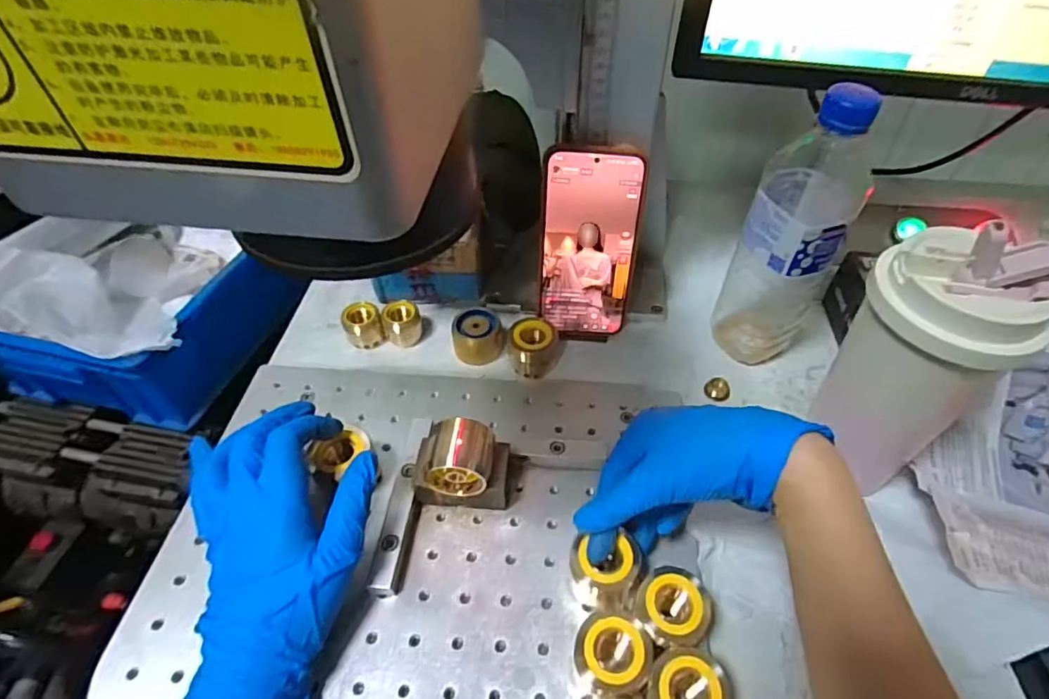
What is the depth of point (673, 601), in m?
0.303
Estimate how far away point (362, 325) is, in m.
0.459
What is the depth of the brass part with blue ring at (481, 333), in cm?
46.4
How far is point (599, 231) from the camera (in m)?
0.443
